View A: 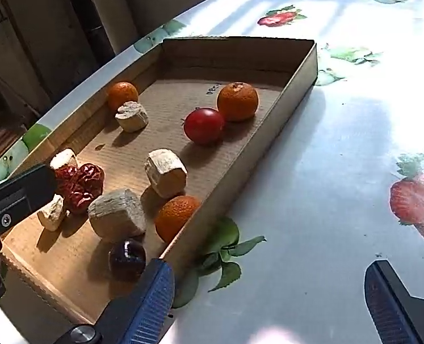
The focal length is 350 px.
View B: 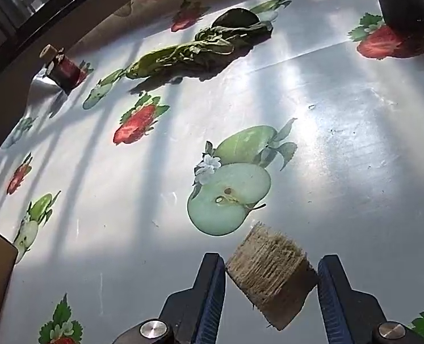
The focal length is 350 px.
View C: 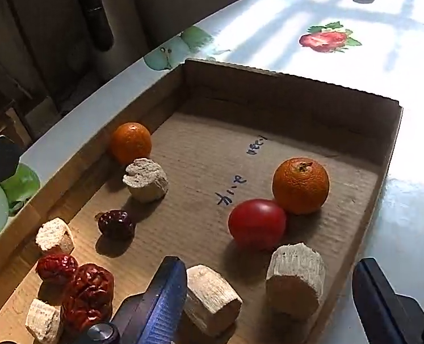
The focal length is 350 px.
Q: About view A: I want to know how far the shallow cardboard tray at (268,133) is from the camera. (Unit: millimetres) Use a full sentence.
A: Measured from the camera, the shallow cardboard tray at (268,133) is 248 mm away.
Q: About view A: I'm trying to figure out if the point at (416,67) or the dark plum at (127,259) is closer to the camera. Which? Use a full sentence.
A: Between the point at (416,67) and the dark plum at (127,259), the one that comes first in depth is the dark plum at (127,259).
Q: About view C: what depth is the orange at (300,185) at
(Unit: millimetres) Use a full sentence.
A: Relative to the camera, the orange at (300,185) sits at a depth of 195 mm.
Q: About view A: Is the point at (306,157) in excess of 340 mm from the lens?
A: no
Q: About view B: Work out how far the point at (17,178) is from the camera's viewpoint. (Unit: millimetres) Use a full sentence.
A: From the lens, the point at (17,178) is about 493 mm away.
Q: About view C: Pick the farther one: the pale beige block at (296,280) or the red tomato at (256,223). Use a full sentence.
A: As for the pale beige block at (296,280) and the red tomato at (256,223), the farther away is the red tomato.
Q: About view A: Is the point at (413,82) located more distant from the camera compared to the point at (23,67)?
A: no
